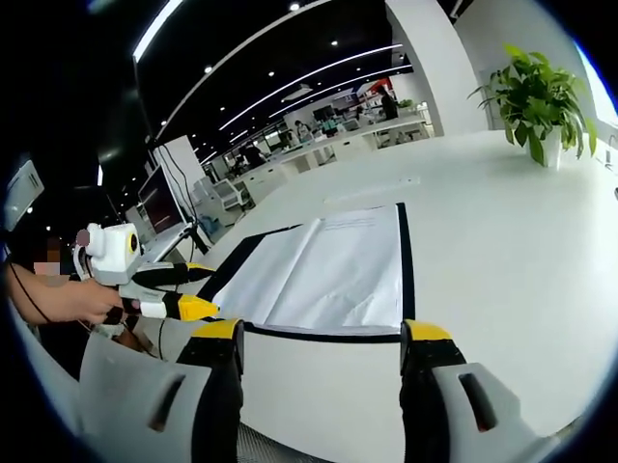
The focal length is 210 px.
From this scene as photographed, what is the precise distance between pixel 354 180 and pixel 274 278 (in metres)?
0.475

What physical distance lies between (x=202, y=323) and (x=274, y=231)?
33.3cm

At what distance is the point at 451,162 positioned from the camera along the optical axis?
51.8cm

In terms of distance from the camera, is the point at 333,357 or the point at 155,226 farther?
the point at 155,226

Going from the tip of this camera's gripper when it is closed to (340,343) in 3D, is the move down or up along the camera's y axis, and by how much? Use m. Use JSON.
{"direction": "down", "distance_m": 0.064}

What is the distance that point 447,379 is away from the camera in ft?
0.214

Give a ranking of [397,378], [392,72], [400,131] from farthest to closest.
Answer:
1. [392,72]
2. [400,131]
3. [397,378]

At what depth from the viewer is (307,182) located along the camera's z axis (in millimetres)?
942

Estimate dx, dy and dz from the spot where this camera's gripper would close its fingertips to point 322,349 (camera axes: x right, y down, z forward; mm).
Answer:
(1, 73, 88)

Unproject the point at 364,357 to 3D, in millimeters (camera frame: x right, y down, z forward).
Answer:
(50, 130, 185)

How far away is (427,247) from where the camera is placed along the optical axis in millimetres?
282

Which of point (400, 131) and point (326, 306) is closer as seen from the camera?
point (326, 306)

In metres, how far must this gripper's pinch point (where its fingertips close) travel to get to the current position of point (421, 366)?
0.068

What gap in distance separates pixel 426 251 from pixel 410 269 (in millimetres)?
44

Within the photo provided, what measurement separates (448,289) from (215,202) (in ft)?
12.515

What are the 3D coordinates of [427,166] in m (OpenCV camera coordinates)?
(0.352, -0.222, 0.558)

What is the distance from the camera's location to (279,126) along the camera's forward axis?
5162mm

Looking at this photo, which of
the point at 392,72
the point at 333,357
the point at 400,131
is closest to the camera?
the point at 333,357

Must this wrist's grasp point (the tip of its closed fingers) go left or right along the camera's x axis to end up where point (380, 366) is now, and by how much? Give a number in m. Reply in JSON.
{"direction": "right", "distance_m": 0.060}

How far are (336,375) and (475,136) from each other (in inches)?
43.11

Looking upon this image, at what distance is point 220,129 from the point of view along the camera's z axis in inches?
182.23

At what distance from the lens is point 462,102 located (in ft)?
5.550

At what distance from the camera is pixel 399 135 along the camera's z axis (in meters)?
3.706

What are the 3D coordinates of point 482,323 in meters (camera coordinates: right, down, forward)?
(0.174, 0.093, 0.147)

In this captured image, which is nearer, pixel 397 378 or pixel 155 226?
pixel 397 378

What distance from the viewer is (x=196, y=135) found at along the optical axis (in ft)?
13.944

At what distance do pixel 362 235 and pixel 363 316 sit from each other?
181 mm
